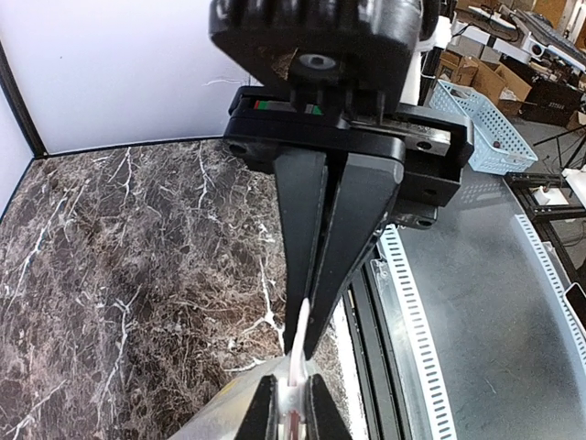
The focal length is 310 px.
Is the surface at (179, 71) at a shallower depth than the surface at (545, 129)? Yep.
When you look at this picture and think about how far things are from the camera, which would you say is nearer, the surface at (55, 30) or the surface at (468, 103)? The surface at (55, 30).
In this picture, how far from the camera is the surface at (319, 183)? 10.7 centimetres.
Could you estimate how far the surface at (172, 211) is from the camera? 54.5 centimetres.
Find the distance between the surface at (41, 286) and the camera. 42.6 centimetres.
